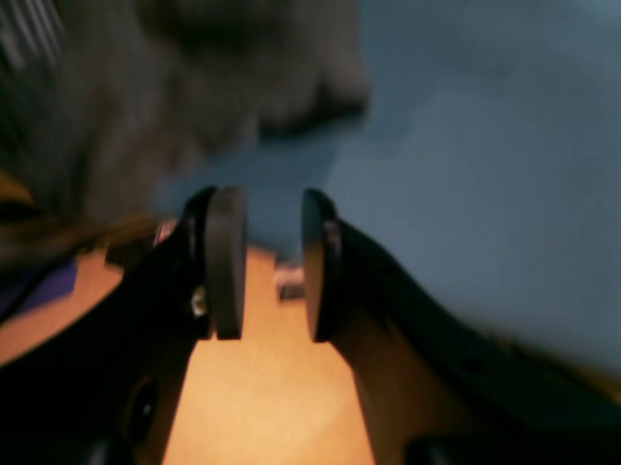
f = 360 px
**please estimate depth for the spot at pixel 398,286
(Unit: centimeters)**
It's roughly 7.5 centimetres from the lens.

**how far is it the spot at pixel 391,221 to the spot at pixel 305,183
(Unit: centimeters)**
Somewhere around 5.3 centimetres.

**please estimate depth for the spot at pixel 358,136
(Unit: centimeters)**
Roughly 20.2 centimetres from the viewpoint.

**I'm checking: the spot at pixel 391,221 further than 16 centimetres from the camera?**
Yes.

